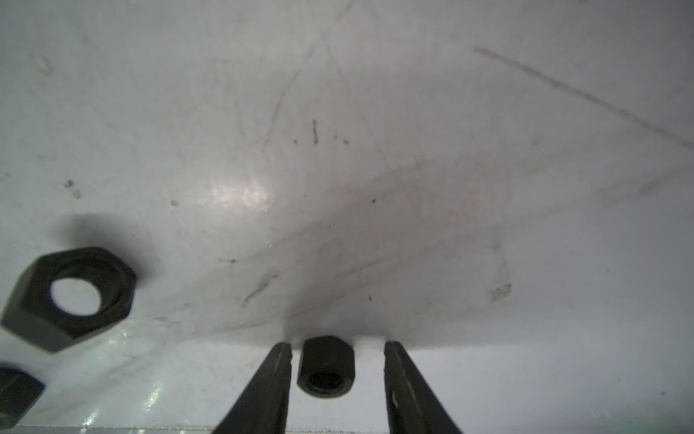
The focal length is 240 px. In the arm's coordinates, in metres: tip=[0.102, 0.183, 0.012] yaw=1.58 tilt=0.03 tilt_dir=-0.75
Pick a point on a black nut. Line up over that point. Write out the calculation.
Black nut: at (325, 370)
Spot straight below the gripper: (339, 355)
Gap right in the image ≈ -0.005 m
Gap up in the image ≈ -0.002 m
Image right, in the arm's axes = (cos(yaw), sin(yaw)) = (cos(1.58), sin(1.58)) = (-0.009, 1.000)
Image up, in the arm's axes = (-sin(yaw), cos(yaw)) = (-1.000, -0.009)
Move = gap right × image right + gap up × image up = -0.005 × (-0.009, 1.000) + (-0.002) × (-1.000, -0.009) = (0.002, -0.005) m
New position = tip + move = (0.102, 0.183) + (0.002, -0.005) = (0.104, 0.178) m
Length of the move = √(0.002² + (-0.005)²) = 0.005 m
Lined up already (within 0.02 m)? 0.005 < 0.02, so yes
